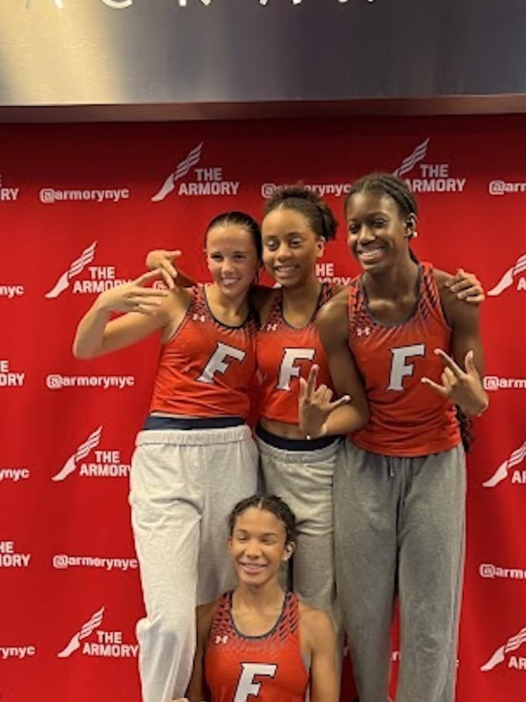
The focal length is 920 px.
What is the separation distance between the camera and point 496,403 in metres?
2.94

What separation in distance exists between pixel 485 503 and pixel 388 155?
3.83 feet

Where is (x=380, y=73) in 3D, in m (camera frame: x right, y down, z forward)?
(0.33, -0.78, 2.62)

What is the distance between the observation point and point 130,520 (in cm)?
317

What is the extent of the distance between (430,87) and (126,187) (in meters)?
1.07

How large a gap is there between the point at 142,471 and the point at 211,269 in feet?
1.98

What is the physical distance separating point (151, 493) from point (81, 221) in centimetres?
105

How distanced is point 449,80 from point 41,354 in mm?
1603

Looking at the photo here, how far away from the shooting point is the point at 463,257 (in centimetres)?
294

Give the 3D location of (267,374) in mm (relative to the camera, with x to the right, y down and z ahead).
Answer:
(14, 66, 2598)

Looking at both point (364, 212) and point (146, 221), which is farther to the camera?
point (146, 221)

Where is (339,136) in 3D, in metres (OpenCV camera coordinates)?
(0.25, -0.68, 2.97)

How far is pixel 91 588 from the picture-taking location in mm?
3192

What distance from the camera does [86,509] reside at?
10.5 feet

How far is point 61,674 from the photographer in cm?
322

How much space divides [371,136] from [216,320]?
0.84 meters

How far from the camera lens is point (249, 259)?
2.55 metres

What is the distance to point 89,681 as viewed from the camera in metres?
3.19

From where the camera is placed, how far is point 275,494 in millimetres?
2628

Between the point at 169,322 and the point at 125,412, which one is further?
the point at 125,412
